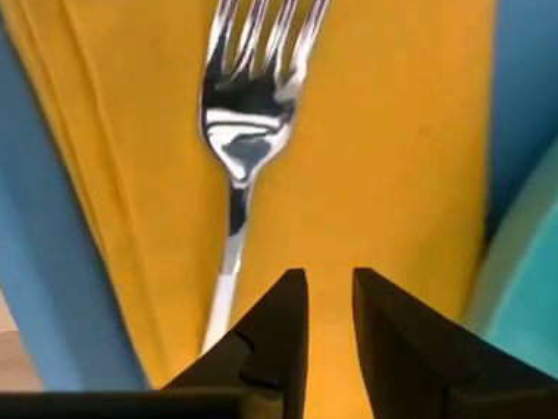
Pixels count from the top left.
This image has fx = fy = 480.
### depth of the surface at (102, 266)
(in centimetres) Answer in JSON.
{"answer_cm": 14}

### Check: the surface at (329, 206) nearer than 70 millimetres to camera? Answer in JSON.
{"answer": false}

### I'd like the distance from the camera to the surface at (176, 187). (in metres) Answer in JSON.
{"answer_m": 0.13}

